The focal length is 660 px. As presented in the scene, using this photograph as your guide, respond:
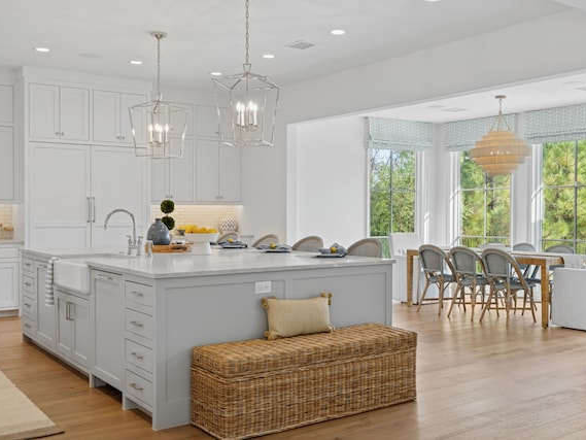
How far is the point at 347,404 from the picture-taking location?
3.84m

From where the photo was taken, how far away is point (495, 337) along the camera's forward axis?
636 cm

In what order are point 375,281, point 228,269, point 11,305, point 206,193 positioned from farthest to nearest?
1. point 206,193
2. point 11,305
3. point 375,281
4. point 228,269

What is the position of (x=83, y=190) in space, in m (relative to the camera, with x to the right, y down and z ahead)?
(-2.50, -0.36, 7.94)

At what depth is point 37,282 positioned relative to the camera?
565 cm

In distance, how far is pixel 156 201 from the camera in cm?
864

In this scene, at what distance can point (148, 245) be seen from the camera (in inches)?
195

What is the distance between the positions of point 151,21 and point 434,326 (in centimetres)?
414

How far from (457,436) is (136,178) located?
229 inches

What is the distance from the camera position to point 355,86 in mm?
7461

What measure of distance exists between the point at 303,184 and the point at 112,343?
525cm

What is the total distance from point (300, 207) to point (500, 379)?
4770 mm

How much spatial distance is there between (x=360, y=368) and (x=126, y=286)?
1.48 m

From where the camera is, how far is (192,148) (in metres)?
8.95

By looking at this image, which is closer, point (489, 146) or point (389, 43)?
point (389, 43)

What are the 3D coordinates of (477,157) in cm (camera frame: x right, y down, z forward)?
(231, -79, 826)

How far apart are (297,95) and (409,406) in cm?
517

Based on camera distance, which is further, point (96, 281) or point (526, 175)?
point (526, 175)

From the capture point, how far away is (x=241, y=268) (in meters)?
3.91

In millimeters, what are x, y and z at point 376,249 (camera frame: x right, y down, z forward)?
(666, 238, 5270)

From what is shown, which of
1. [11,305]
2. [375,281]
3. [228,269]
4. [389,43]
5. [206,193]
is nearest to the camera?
[228,269]

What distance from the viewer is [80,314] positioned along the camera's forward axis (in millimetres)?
4717

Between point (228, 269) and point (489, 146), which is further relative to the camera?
point (489, 146)
